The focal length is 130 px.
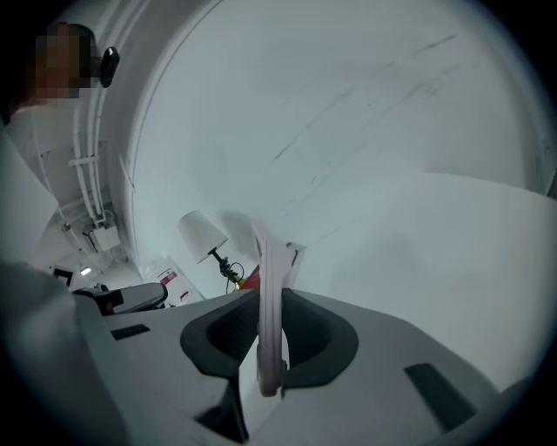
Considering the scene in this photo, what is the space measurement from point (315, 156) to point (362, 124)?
16.4 centimetres

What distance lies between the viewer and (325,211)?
39.8 cm

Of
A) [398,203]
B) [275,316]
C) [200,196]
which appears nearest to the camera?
[275,316]

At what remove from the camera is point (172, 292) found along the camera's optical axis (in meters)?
0.87

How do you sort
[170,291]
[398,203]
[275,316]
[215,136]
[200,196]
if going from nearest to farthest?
[275,316]
[398,203]
[215,136]
[200,196]
[170,291]

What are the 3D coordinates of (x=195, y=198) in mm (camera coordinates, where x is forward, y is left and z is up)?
(595, 417, 122)

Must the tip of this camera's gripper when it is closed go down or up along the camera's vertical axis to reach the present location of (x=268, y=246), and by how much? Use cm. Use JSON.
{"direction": "up", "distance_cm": 3.1}

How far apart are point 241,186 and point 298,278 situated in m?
0.37

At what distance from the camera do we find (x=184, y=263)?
0.92 metres

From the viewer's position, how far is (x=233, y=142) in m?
0.43

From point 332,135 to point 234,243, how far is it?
56.7cm

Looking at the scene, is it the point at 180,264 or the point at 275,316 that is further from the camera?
the point at 180,264

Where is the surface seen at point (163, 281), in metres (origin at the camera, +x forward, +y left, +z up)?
(0.847, 0.973, -0.503)

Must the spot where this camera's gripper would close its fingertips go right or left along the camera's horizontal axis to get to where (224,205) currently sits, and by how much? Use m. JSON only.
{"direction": "left", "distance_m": 0.225}

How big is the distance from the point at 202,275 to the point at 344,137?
111.3 centimetres

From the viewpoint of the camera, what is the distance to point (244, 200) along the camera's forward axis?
492 mm

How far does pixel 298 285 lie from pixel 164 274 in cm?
122.7

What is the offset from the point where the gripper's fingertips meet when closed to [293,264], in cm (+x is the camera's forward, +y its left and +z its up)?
(31.3, -5.8, -8.5)

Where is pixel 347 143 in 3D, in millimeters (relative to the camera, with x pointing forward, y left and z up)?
(308, -193, 220)

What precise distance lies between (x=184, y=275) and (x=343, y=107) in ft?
4.92

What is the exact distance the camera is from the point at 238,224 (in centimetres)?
54.5

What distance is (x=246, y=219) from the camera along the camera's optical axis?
1.708ft

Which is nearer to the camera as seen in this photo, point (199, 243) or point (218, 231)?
point (199, 243)

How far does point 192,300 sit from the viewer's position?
93.7 centimetres

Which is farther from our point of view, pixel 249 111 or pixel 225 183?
pixel 225 183

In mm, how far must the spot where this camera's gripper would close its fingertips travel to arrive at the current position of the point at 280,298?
15

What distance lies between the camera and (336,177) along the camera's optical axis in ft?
1.16
